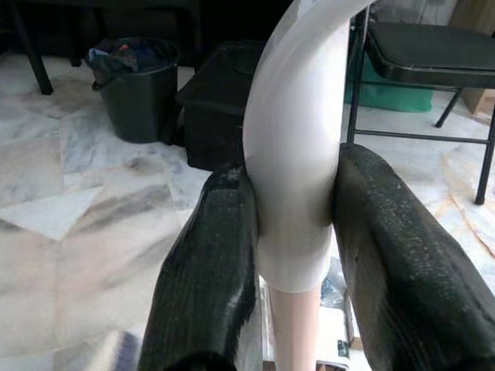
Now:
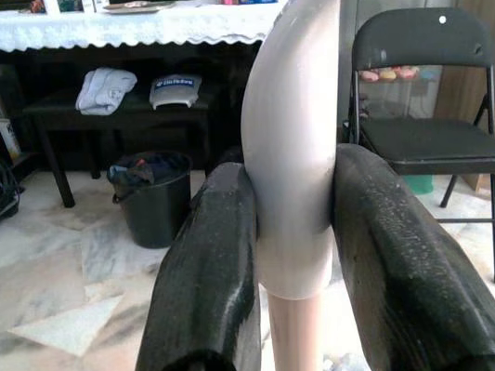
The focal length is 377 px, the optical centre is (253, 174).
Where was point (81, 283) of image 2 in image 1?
[59, 171]
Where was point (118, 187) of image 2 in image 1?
[98, 73]
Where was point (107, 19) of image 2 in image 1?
out of view
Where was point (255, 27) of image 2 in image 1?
out of view
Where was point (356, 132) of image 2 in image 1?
[362, 34]
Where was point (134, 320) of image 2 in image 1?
[113, 211]
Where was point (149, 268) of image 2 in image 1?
[130, 162]
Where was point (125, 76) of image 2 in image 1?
out of view
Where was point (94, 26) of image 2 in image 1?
out of view
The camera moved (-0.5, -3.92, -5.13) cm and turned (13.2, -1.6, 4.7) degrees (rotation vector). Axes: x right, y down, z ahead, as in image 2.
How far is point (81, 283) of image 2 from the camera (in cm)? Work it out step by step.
Match in image 1: (59, 171)
Lens distortion: small
Without the rotation = (59, 171) rotated by (-13.2, 1.6, -4.7) degrees = (71, 275)
Shift in x = 71 - 81 = -10 px
Pixels from centre = 71 - 253 = -182 px
Depth = (focal length * move right - pixels from centre * move ahead) / shift = (377 * (-0.5) - (-182) * (-5.13)) / (-10) = (-188.5 - 933.66) / (-10) = -1122.16 / (-10) = 112.2 cm
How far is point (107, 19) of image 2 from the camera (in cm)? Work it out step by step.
Match in image 1: out of view, so can't triangulate
Depth ~ 122.9 cm
